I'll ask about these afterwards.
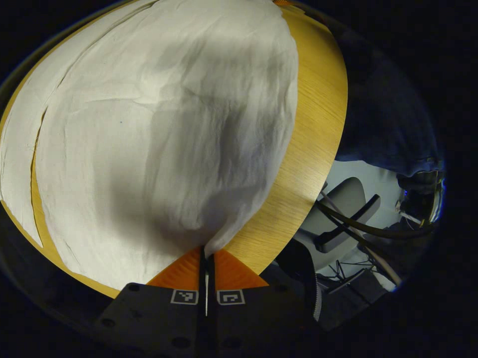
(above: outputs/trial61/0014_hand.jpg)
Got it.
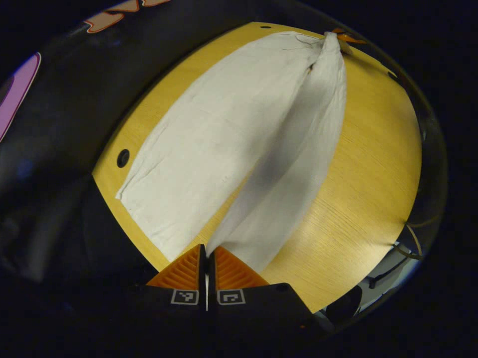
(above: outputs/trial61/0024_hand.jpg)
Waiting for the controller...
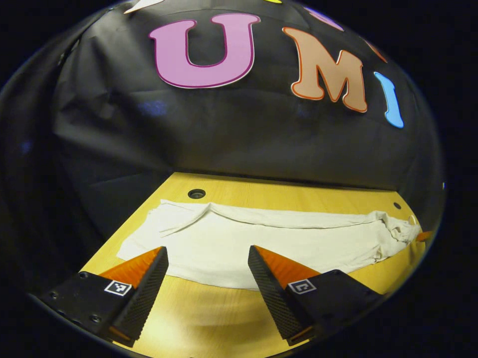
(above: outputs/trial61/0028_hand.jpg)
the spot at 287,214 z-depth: 0.41 meters.
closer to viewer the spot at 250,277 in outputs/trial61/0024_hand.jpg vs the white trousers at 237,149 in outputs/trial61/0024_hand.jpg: The spot at 250,277 in outputs/trial61/0024_hand.jpg.
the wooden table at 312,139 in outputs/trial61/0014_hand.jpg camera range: 0.13 meters.
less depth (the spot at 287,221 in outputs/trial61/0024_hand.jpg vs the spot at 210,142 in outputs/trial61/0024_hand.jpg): The spot at 287,221 in outputs/trial61/0024_hand.jpg.
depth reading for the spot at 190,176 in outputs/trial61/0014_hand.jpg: 0.12 meters.
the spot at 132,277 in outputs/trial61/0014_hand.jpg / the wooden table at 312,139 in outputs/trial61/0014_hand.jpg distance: 0.26 meters.
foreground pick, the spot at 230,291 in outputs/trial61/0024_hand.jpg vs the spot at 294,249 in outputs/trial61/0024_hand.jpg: The spot at 230,291 in outputs/trial61/0024_hand.jpg.
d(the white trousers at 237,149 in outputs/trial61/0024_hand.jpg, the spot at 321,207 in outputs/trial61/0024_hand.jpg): 0.15 meters.
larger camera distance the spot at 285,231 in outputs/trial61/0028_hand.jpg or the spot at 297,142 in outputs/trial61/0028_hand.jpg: The spot at 297,142 in outputs/trial61/0028_hand.jpg.
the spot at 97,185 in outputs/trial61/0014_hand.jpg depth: 0.10 meters.
